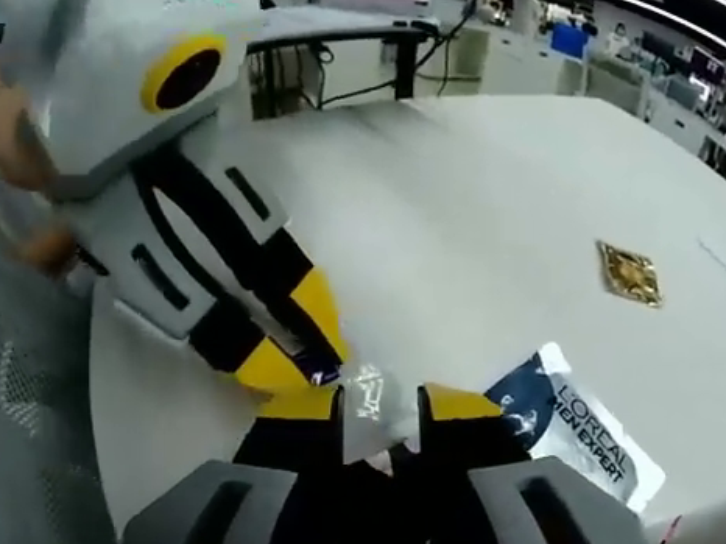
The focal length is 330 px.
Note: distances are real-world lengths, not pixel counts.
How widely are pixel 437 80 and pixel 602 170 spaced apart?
3.268 meters

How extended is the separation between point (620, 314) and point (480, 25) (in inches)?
132.70

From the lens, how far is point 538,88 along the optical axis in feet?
6.331

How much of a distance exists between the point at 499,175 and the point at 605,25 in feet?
18.254

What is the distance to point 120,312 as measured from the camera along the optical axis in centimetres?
17.5

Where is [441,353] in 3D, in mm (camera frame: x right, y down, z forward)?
(41, 44, 170)

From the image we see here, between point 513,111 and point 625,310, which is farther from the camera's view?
point 513,111

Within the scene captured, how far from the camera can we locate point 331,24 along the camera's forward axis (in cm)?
27.6

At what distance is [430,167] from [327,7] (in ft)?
1.121

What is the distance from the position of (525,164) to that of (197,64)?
0.352m

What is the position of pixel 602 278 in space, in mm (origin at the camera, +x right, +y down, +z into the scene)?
(184, 9, 207)

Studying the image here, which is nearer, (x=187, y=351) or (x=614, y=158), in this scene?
(x=187, y=351)

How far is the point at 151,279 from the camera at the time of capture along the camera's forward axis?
0.102 m

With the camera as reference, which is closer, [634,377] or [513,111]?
[634,377]

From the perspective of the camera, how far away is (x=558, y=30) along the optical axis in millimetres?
1645

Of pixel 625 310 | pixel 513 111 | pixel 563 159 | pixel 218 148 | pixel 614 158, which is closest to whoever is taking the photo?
pixel 218 148

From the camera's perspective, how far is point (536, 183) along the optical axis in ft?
0.980

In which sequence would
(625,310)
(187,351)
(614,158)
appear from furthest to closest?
(614,158)
(625,310)
(187,351)

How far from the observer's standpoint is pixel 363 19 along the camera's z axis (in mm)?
288

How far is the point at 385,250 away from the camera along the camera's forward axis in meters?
0.223

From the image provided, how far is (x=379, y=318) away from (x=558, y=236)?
0.173m

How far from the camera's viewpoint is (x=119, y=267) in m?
0.094

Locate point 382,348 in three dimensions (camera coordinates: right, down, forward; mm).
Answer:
(10, 41, 172)
